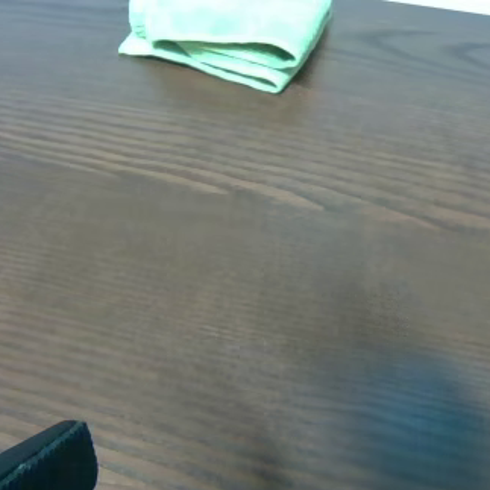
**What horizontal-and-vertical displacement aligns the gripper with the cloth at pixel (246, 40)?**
Left 5.5cm and up 6.8cm.

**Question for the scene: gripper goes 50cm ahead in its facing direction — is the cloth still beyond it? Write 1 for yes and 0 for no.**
0

